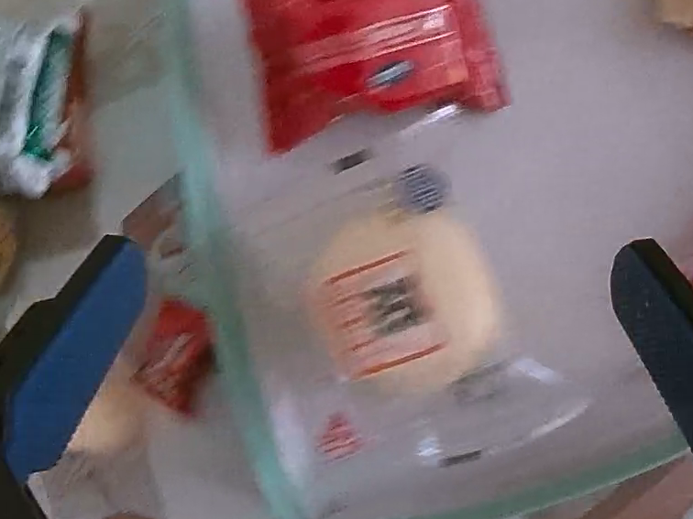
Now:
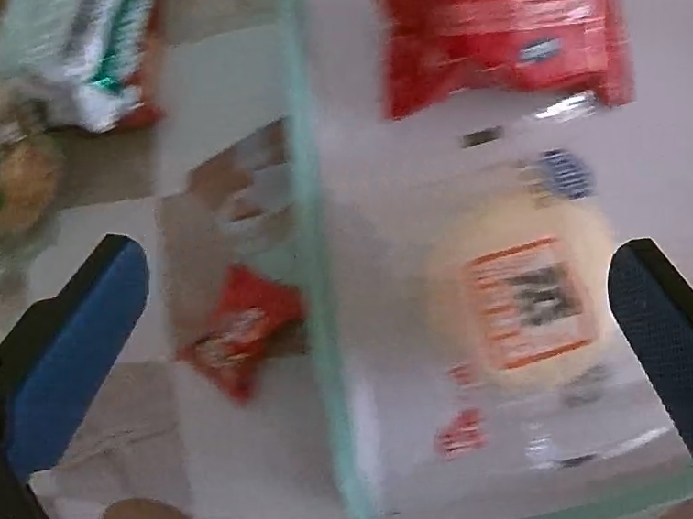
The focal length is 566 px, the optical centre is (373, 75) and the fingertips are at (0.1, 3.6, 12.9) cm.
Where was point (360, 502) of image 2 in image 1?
[284, 503]
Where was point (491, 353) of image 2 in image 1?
[347, 363]
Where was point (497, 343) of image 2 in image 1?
[352, 353]
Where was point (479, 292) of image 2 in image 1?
[335, 308]
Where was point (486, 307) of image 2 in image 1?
[341, 321]
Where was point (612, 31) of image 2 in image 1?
[476, 40]
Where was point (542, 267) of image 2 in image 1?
[393, 280]
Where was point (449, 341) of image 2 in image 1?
[323, 354]
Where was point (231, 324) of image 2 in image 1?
[164, 351]
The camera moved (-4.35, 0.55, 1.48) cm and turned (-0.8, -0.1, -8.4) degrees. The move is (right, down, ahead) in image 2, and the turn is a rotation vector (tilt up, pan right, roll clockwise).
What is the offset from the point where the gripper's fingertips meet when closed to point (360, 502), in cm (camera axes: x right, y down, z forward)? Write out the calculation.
Match in image 1: (284, 503)
Lens distortion: too large to triangulate
Depth ≈ 12.6 cm
Right of the camera ≈ -0.4 cm
Down from the camera ≈ 12.1 cm
From the fingertips = (right, down, depth) − fingertips = (-0.4, 12.1, 12.6) − (0.1, 3.6, 12.9) = (-0.5, 8.5, -0.3) cm
Between the fingers? no
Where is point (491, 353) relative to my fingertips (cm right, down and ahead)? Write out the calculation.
Match in image 1: (347, 363)
Lens distortion: too large to triangulate
Depth ≈ 11.7 cm
Right of the camera ≈ 2.7 cm
Down from the camera ≈ 6.4 cm
From the fingertips = (right, down, depth) − fingertips = (2.7, 6.4, 11.7) − (0.1, 3.6, 12.9) = (2.6, 2.8, -1.2) cm
Between the fingers? no
